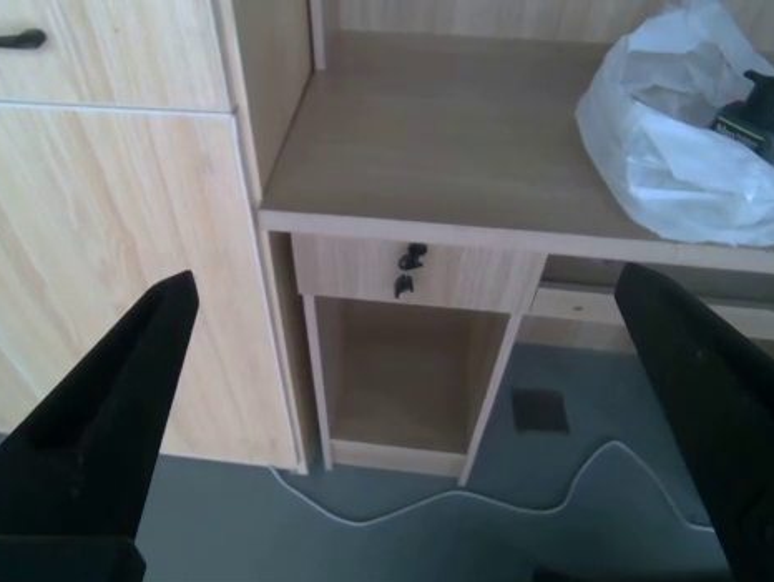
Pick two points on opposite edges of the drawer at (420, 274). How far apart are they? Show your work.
Physical size: about 28.5 cm
Edge pixels: (295, 265), (536, 283)
Apparent size = sqrt((536 - 295)^2 + (283 - 265)^2) = 242 px
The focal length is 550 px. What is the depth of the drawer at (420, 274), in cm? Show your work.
Depth = focal length * physical size / apparent size = 550 * 28.5 / 242 = 64.8 cm
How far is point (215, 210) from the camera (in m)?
0.588
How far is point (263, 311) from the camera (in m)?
0.707
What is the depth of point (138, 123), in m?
0.518
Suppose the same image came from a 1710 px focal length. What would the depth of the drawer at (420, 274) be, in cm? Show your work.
Depth = focal length * physical size / apparent size = 1710 * 28.5 / 242 = 201.4 cm
